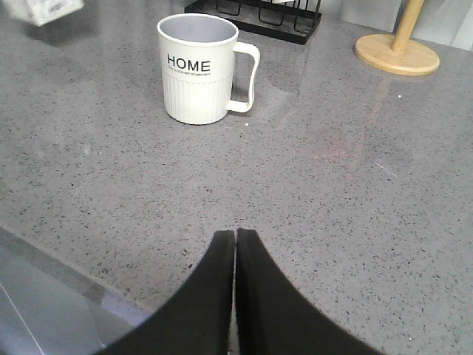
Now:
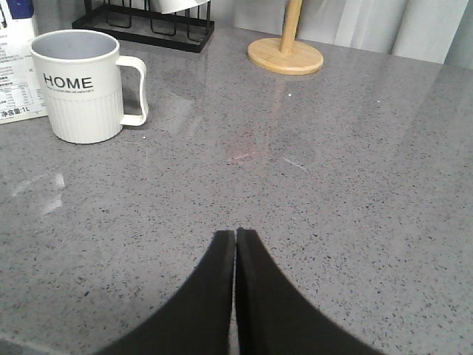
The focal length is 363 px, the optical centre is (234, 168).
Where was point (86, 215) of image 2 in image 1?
[191, 192]
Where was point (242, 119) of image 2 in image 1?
[346, 117]
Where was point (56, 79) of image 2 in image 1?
[178, 60]
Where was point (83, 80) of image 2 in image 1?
[203, 63]
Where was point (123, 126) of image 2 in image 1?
[227, 112]
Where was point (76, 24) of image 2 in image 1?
[189, 8]
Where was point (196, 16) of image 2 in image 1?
[304, 8]
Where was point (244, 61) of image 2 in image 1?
[350, 56]
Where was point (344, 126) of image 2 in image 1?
[460, 137]
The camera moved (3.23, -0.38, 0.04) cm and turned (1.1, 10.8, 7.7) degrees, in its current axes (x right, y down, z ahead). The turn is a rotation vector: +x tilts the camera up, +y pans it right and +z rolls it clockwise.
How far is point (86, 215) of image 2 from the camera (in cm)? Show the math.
In image 1: (191, 192)
Lens distortion: small
With the camera's turn undone = (191, 192) rotated by (-1.1, -10.8, -7.7) degrees = (124, 211)
Disparity in x = 124 - 86 = 38 px
Pixels from centre = 124 - 234 = -110 px
Depth = (focal length × move right - pixels from centre × move ahead) / disparity = (363 × 3.23 - (-110) × 0.04) / 38 = (1172.49 - (-4.4)) / 38 = 1176.89 / 38 = 31.0 cm
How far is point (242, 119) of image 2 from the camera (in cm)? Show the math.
In image 1: (346, 117)
Lens distortion: small
With the camera's turn undone = (346, 117) rotated by (-1.1, -10.8, -7.7) degrees = (267, 116)
Disparity in x = 267 - 242 = 25 px
Pixels from centre = 267 - 234 = 33 px
Depth = (focal length × move right - pixels from centre × move ahead) / disparity = (363 × 3.23 - 33 × 0.04) / 25 = (1172.49 - 1.32) / 25 = 1171.17 / 25 = 46.8 cm
